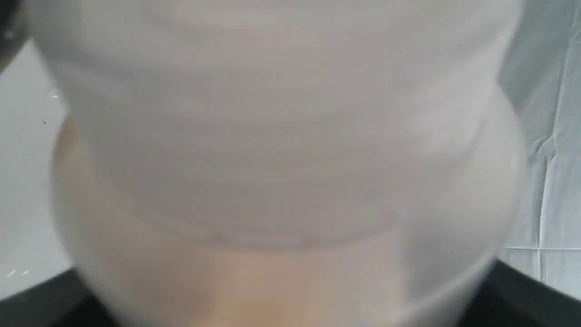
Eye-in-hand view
does the spot at 9,200 sit further than 0.09 m away from the lens
Write 1 for yes and 0 for no.

1

Any idea how far the spot at 54,115 is from the spot at 12,278? Report lengths in m.

0.086 m

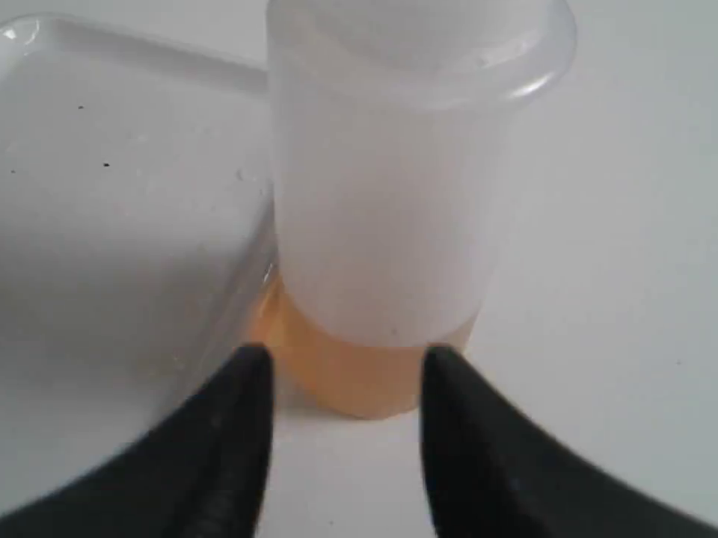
does the spot at 114,187 sit further than 0.5 m away from the lens
Write 1 for yes and 0 for no.

0

Any idea how far the squeeze bottle seen at 385,225 is from the spot at 502,336? Report lengths in m.

0.129 m

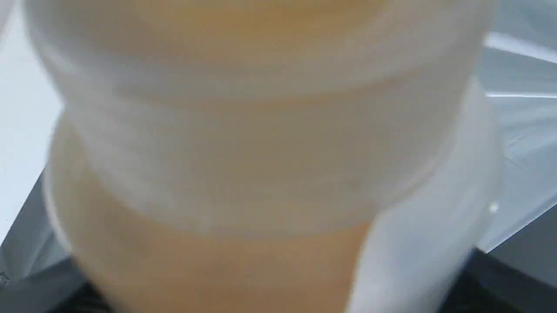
does the spot at 36,129 sit further than 0.91 m away from the lens
Write 1 for yes and 0 for no.

0

